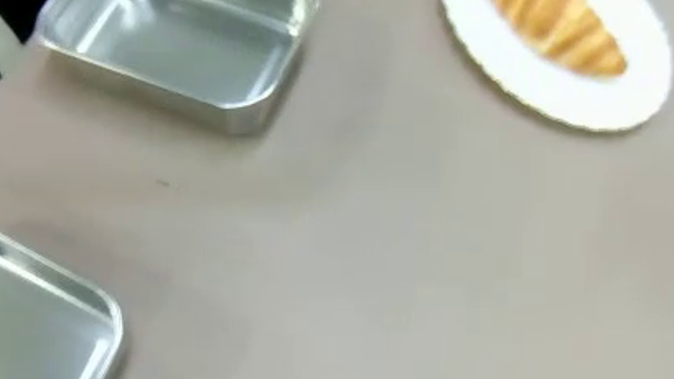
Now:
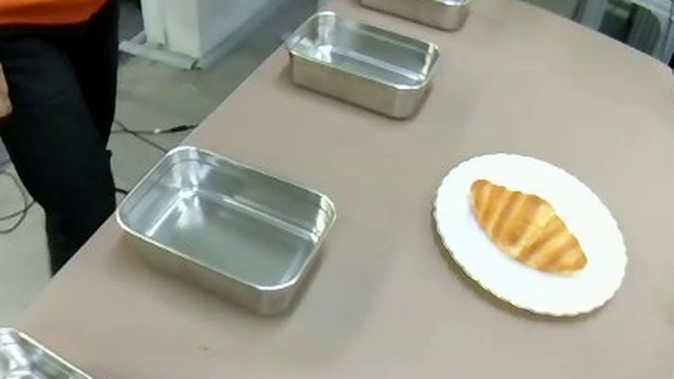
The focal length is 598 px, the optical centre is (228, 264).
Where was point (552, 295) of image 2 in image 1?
[588, 105]
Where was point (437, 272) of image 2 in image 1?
[448, 70]
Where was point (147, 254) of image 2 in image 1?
[83, 71]
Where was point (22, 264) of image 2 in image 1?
out of view
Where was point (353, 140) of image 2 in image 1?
out of view
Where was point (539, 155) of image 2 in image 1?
out of view
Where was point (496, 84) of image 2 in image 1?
out of view
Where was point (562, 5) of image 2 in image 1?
out of view
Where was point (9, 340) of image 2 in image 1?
out of view
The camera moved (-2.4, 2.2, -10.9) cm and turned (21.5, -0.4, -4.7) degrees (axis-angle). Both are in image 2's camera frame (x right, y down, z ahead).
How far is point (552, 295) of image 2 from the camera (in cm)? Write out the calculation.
In image 1: (588, 105)
Lens distortion: too large to triangulate
Estimated depth ≈ 52.9 cm
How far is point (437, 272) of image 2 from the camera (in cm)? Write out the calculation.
In image 1: (448, 70)
Lens distortion: too large to triangulate
Estimated depth ≈ 56.4 cm
